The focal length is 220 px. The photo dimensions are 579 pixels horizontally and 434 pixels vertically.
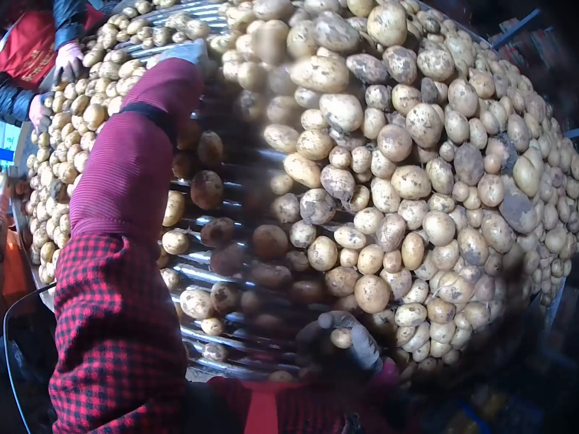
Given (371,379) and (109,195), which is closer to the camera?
(109,195)

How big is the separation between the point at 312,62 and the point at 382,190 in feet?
0.653

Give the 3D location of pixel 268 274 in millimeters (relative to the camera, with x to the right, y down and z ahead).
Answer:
(-28, 78, 298)

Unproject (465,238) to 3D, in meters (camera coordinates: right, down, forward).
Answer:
(0.257, 0.030, 0.248)

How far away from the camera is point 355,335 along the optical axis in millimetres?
221

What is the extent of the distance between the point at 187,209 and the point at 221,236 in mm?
92

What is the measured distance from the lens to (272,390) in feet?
0.635

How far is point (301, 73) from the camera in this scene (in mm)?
238

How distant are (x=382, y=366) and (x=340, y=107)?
14.63 inches

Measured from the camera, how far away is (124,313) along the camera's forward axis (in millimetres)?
91

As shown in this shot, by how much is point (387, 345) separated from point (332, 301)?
0.134 metres

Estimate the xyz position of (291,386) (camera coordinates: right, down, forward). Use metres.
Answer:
(0.007, 0.204, 0.212)

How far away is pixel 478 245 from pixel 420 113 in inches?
7.76

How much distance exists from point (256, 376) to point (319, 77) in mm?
500

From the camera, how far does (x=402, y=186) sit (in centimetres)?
26.8

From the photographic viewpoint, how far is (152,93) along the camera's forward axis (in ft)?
0.613

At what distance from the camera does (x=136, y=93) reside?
0.182 m

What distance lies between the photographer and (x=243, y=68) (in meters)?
0.264

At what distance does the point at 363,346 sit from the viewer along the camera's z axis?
0.712ft
